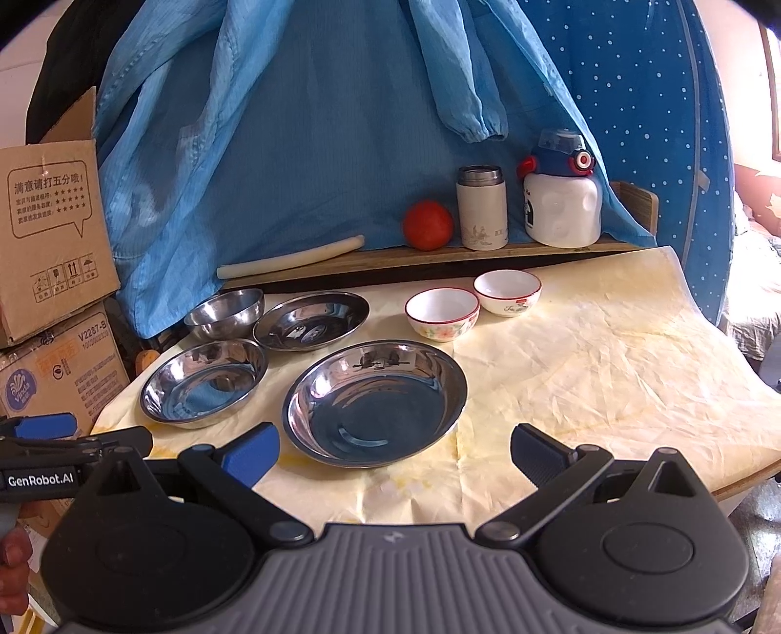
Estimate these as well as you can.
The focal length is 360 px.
Question: How wide is the tomato at [427, 225] where the fingers would close on it?
Answer: 7.0 cm.

Question: Estimate how far from the lens the steel bowl at [372, 404] is.
Answer: 33.6 cm.

Question: Depth to the red-rimmed bowl at [492, 285], please.
Answer: 47.3 cm.

